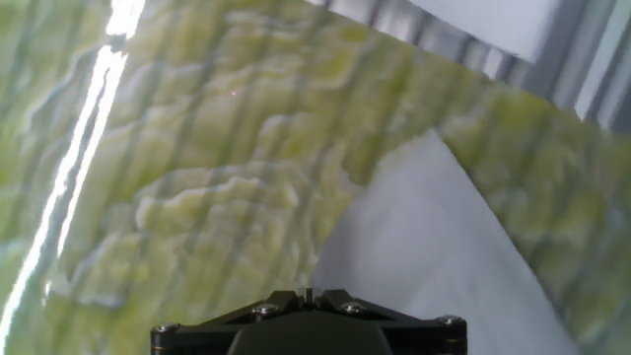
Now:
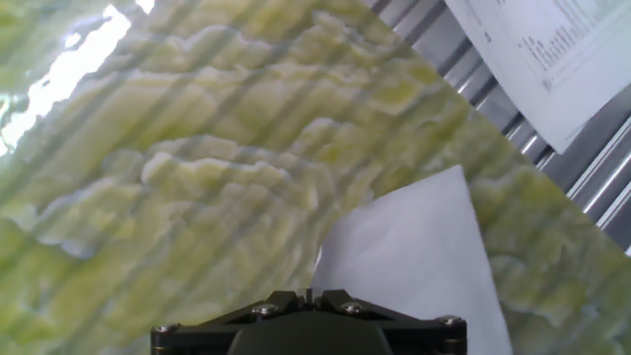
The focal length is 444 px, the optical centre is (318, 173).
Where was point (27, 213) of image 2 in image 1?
[61, 282]
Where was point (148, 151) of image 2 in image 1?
[133, 200]
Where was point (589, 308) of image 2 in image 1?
[611, 214]
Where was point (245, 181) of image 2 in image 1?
[225, 200]
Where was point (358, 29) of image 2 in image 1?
[273, 14]
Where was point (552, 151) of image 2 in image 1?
[520, 61]
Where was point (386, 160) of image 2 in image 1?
[348, 134]
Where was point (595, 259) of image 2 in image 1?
[606, 161]
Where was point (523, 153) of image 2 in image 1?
[487, 75]
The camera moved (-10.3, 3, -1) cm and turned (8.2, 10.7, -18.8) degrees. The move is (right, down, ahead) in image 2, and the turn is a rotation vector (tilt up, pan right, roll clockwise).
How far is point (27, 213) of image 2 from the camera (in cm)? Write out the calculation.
Match in image 1: (61, 282)
Lens distortion: small
Without the rotation = (61, 282) rotated by (-8.2, -10.7, 18.8) degrees = (-115, 251)
Shift in x = -115 - 27 = -142 px
Pixels from centre = -115 - 318 = -433 px
Depth = (focal length × move right - pixels from centre × move ahead) / shift = (444 × (-10.3) - (-433) × (-1)) / (-142) = (-4573.2 - 433) / (-142) = -5006.2 / (-142) = 35.3 cm
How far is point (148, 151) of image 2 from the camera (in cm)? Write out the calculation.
Match in image 1: (133, 200)
Lens distortion: small
Without the rotation = (133, 200) rotated by (-8.2, -10.7, 18.8) degrees = (15, 187)
Shift in x = 15 - 148 = -133 px
Pixels from centre = 15 - 318 = -303 px
Depth = (focal length × move right - pixels from centre × move ahead) / shift = (444 × (-10.3) - (-303) × (-1)) / (-133) = (-4573.2 - 303) / (-133) = -4876.2 / (-133) = 36.7 cm
